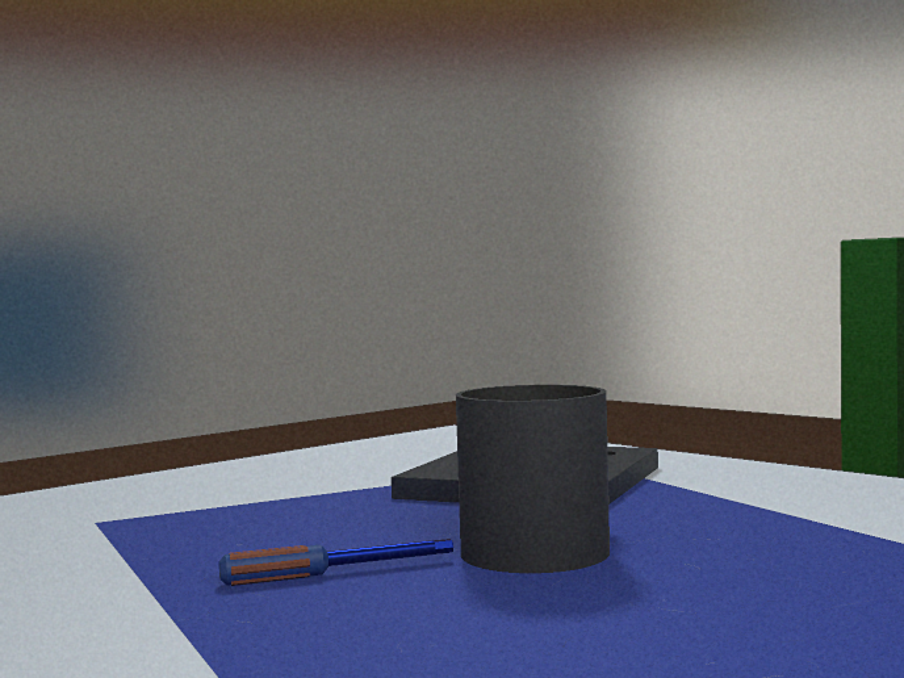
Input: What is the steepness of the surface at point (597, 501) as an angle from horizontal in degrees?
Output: 90
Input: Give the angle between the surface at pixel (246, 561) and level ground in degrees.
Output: 52
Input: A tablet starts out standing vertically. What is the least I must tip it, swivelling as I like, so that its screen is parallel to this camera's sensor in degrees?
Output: 3
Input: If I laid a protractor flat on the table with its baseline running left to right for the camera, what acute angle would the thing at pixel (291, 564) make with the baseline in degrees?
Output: 16
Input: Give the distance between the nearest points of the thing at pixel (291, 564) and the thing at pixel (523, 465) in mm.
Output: 5
